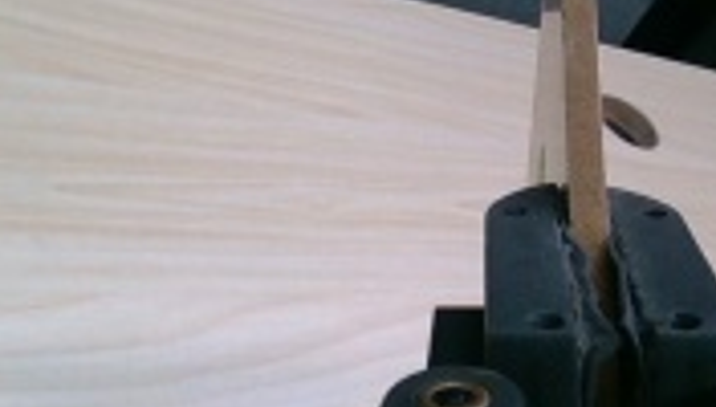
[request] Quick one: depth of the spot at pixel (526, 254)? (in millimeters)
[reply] I'd estimate 94 millimeters.
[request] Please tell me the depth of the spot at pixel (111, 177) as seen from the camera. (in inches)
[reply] The spot at pixel (111, 177) sits about 13.9 inches away.
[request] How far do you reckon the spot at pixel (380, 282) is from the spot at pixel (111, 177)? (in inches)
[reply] I get 4.4 inches.
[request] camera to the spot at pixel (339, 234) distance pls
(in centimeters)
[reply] Its depth is about 37.9 centimeters.
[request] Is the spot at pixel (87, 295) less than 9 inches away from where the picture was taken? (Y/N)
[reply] N.
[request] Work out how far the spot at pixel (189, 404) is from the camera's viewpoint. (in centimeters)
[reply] The camera is 29.7 centimeters from the spot at pixel (189, 404).
